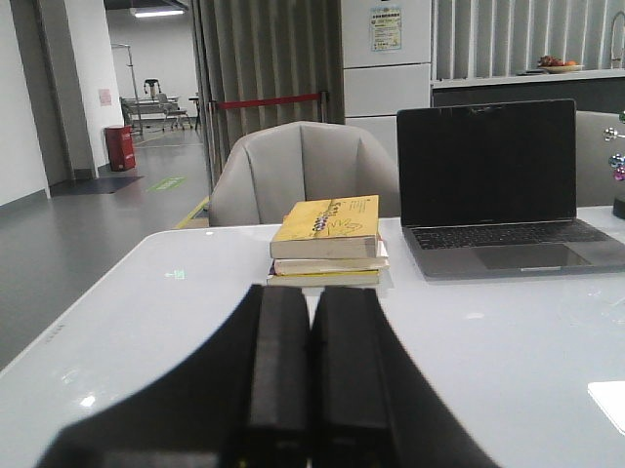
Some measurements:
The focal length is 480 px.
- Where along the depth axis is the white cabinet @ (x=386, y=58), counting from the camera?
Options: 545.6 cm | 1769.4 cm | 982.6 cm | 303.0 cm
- 303.0 cm
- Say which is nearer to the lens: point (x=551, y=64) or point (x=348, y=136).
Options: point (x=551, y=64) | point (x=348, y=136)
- point (x=348, y=136)
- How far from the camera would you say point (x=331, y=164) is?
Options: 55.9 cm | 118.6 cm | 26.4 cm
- 118.6 cm
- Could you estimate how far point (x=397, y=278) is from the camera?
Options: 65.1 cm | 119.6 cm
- 65.1 cm
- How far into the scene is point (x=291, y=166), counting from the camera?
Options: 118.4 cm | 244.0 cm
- 118.4 cm
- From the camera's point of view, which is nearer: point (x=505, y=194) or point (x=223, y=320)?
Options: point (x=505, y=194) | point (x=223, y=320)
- point (x=223, y=320)
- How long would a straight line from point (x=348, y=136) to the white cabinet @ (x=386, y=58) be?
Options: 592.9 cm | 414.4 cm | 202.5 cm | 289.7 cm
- 202.5 cm
